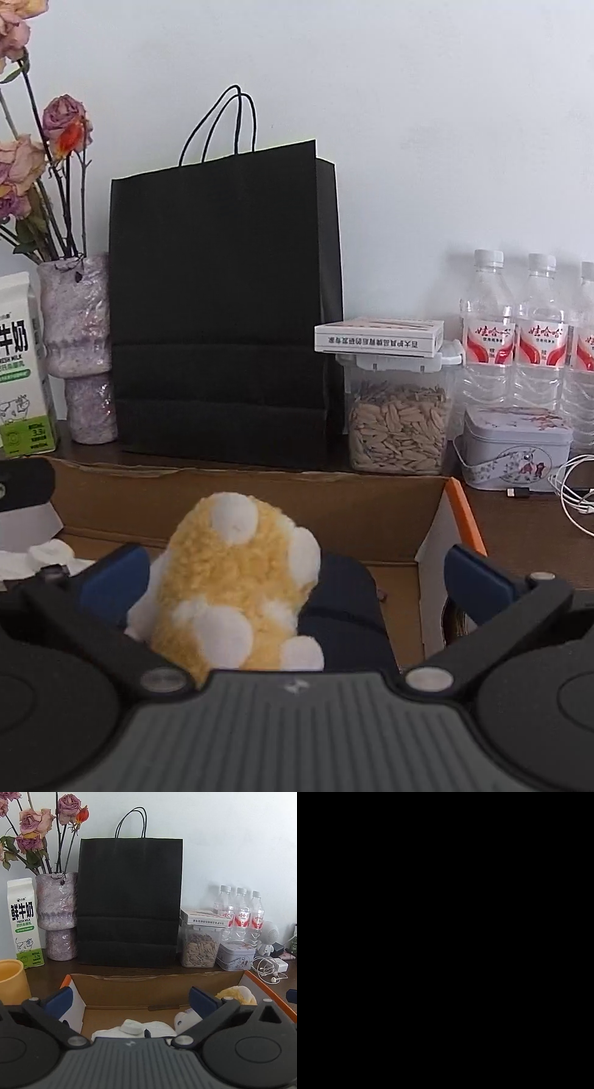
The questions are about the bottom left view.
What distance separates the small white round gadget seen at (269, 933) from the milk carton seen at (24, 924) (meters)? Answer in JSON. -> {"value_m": 0.735}
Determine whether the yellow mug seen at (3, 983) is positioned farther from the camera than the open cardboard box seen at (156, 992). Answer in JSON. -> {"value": false}
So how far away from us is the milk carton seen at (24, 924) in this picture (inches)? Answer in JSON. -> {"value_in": 14.6}
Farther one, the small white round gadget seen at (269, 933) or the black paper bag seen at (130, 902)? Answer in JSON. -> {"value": "small white round gadget"}
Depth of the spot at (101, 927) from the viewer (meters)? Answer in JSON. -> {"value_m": 0.443}
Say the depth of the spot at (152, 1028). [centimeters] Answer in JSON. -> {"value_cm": 20.8}
